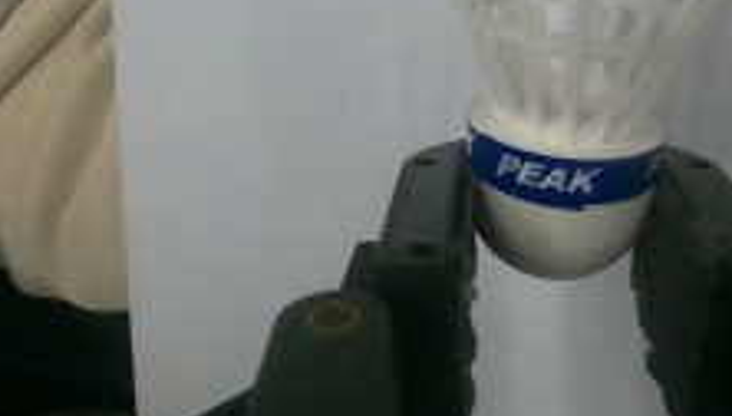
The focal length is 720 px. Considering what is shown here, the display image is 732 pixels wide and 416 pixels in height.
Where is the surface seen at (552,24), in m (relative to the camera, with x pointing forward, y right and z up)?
(0.063, 0.017, 0.017)

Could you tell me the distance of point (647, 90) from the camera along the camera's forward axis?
0.068 m

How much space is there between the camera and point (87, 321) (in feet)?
0.895

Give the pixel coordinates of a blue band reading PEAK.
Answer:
(555, 176)

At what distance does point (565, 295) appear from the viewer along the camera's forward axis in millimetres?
166

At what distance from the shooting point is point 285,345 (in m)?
0.064

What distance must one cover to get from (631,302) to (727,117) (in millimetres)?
48

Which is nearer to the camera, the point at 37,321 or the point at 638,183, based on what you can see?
the point at 638,183

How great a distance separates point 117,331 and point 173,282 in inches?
3.72

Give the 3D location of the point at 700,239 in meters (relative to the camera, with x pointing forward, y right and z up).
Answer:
(0.068, 0.034, -0.003)

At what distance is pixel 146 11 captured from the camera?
0.606ft

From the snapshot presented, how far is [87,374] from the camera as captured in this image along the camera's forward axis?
0.271 metres

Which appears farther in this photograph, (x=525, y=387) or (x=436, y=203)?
(x=525, y=387)

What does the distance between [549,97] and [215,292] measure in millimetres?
136

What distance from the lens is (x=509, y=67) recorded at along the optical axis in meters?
0.069

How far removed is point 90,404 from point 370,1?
18.4cm

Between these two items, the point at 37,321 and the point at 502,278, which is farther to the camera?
the point at 37,321

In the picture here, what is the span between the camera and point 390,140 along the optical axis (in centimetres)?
17.3
